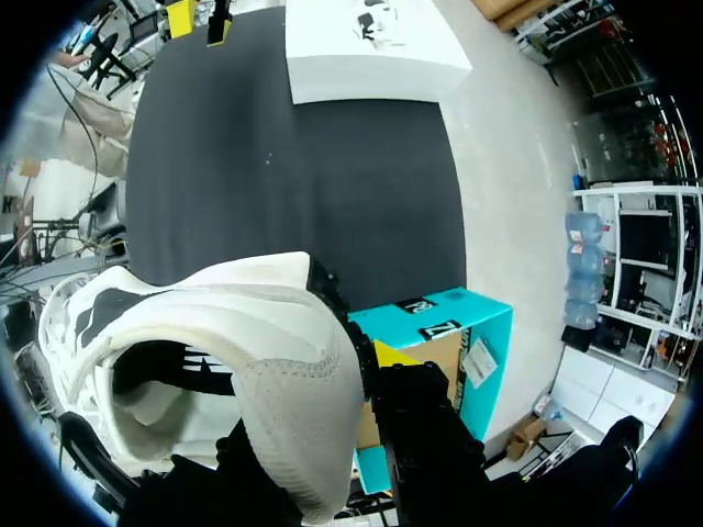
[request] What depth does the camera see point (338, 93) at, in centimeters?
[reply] 34.4 cm
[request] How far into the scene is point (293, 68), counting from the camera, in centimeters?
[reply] 24.4 cm
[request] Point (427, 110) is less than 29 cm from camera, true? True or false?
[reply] false
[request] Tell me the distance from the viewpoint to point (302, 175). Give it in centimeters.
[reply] 37.4 cm
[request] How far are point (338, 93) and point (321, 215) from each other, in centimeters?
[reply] 23.1 cm
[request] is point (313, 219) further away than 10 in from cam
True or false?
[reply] true
